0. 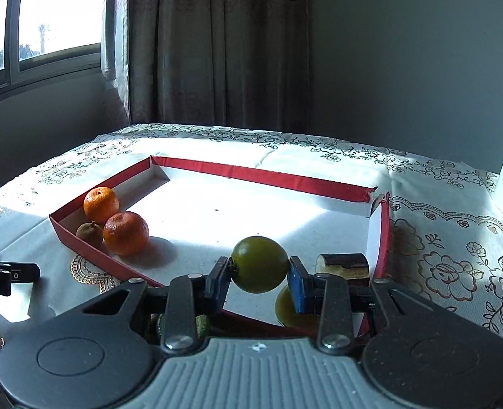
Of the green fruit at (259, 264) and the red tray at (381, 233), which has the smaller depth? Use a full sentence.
Between the green fruit at (259, 264) and the red tray at (381, 233), the one closer to the camera is the green fruit.
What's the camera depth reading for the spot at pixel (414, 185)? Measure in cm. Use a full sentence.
From where the picture was taken, the spot at pixel (414, 185) is about 35.8 cm away.
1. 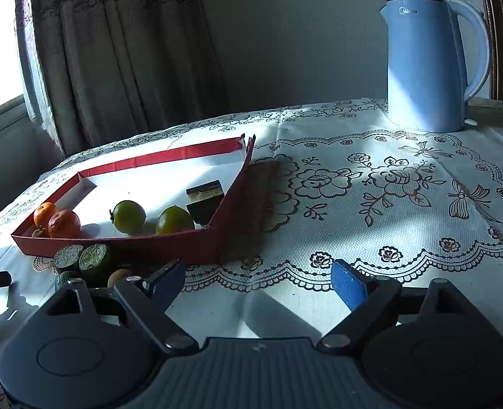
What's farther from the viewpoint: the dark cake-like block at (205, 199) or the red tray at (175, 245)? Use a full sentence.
From the camera's viewpoint, the farther of the dark cake-like block at (205, 199) and the red tray at (175, 245) is the dark cake-like block.
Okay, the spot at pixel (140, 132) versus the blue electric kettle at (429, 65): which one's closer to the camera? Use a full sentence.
Of the spot at pixel (140, 132) and the blue electric kettle at (429, 65), the shallower in depth is the blue electric kettle at (429, 65).
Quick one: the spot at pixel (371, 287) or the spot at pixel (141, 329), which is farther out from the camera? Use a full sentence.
Of the spot at pixel (141, 329) and the spot at pixel (371, 287), the more remote from the camera is the spot at pixel (371, 287).
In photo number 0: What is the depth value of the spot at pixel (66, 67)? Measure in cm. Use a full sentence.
Measured from the camera, the spot at pixel (66, 67) is 66.4 cm away.
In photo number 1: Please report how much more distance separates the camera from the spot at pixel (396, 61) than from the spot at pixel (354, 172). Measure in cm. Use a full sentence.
Compared with the spot at pixel (354, 172), the spot at pixel (396, 61) is farther from the lens by 6.8 cm.
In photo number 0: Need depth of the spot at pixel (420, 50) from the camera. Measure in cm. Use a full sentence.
The distance from the camera to the spot at pixel (420, 50) is 76.7 cm.
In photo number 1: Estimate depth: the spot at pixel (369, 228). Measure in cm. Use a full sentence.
From the lens, the spot at pixel (369, 228) is about 20.5 cm away.
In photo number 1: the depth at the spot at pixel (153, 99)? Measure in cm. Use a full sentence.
The spot at pixel (153, 99) lies at roughly 96.5 cm from the camera.
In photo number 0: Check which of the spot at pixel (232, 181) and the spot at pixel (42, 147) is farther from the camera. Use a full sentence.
In terms of distance to the camera, between the spot at pixel (232, 181) and the spot at pixel (42, 147) the larger belongs to the spot at pixel (42, 147).
